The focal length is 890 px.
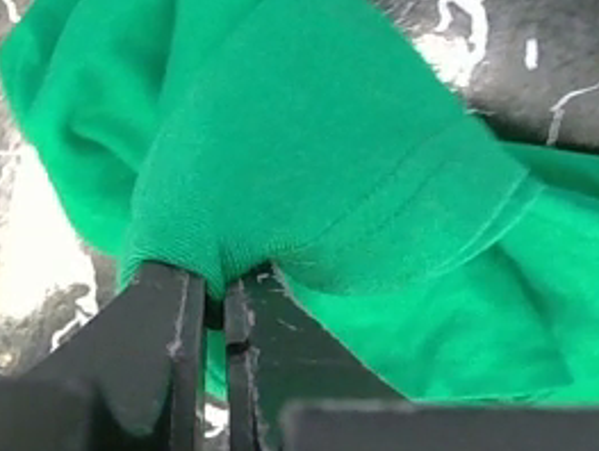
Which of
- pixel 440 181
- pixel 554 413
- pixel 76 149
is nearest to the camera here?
pixel 554 413

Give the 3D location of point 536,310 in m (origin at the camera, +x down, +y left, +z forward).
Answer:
(0.026, -0.072, 0.284)

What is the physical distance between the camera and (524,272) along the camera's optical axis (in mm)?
278

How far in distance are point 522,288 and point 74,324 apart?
16.2 centimetres

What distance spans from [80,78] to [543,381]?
171 mm

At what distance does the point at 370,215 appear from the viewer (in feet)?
0.523

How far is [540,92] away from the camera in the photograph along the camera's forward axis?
1.010 ft

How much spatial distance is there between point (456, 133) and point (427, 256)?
29 millimetres

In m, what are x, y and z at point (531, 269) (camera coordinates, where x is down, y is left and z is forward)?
(0.013, -0.070, 0.277)

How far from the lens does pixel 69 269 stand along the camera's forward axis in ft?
1.071

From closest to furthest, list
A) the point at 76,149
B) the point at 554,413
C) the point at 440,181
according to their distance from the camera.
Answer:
1. the point at 554,413
2. the point at 440,181
3. the point at 76,149

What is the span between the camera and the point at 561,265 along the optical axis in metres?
0.275

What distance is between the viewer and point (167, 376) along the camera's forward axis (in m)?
0.087

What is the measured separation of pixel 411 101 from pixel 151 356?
10.9 centimetres

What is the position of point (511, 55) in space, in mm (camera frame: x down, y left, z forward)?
(-58, -72, 304)

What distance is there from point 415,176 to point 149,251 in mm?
60

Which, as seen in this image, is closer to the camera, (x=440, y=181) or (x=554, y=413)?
(x=554, y=413)

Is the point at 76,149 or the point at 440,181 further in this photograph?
the point at 76,149

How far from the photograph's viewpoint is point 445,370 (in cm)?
28.8

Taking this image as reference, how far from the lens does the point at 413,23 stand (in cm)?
30.0

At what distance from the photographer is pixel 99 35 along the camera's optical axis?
257 millimetres

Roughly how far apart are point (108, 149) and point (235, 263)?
14.4cm
